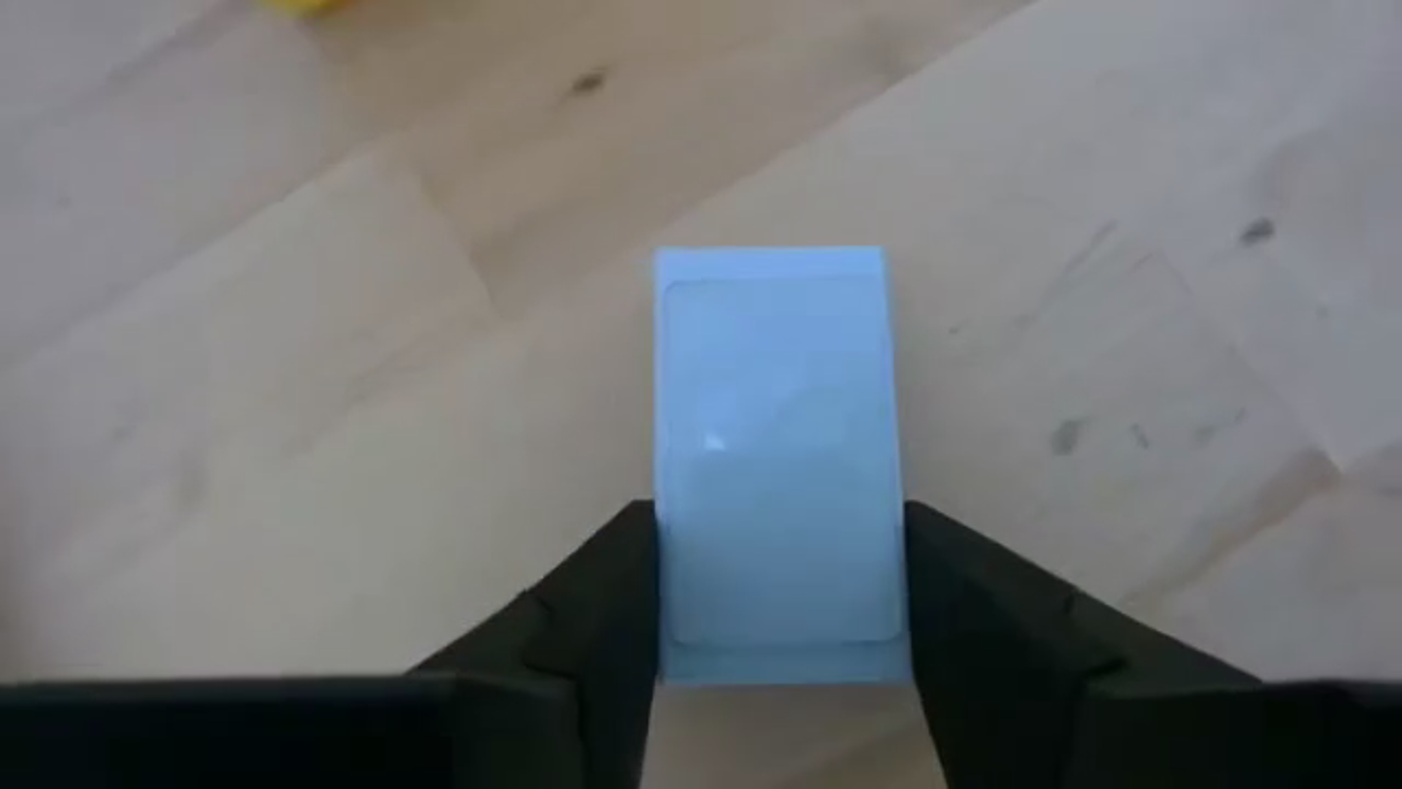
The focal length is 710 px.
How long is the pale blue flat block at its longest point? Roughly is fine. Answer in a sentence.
At full length, the pale blue flat block measures close to 0.06 m.
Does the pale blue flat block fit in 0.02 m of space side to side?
No
